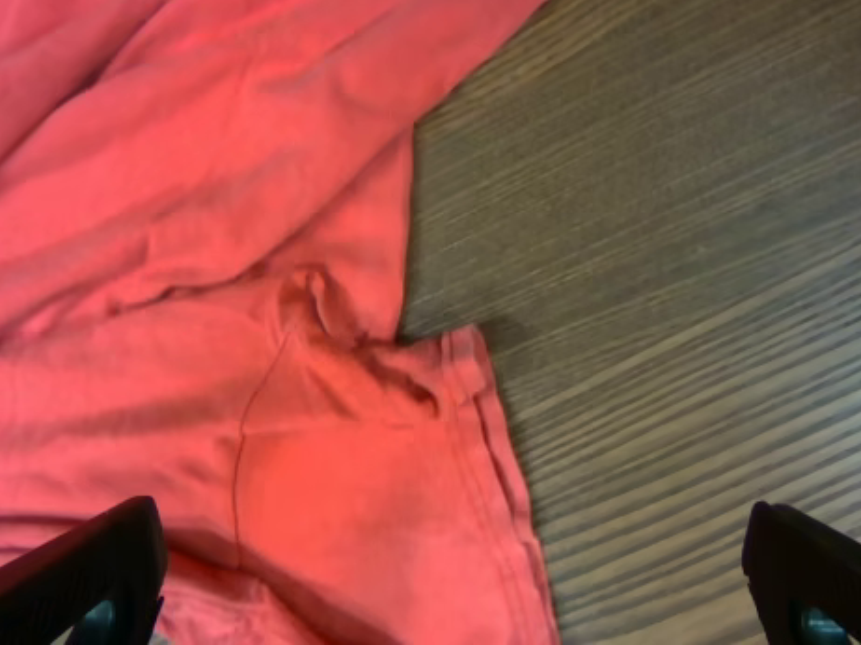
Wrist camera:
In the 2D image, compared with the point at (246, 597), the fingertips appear higher.
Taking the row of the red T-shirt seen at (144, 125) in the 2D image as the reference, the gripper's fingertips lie below it.
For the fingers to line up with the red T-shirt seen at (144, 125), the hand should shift 14.7 centimetres to the left.
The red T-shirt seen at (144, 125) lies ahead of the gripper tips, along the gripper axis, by 20.7 centimetres.
